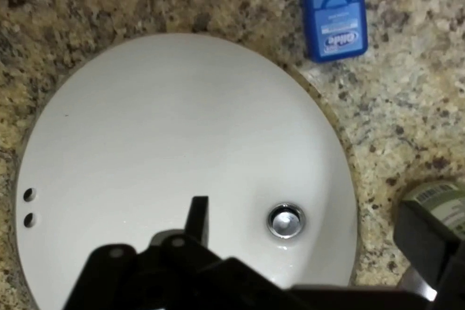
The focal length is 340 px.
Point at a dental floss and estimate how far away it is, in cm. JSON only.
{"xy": [337, 30], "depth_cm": 24.1}
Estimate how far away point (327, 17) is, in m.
0.239
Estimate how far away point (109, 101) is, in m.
0.305
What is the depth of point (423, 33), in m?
0.252
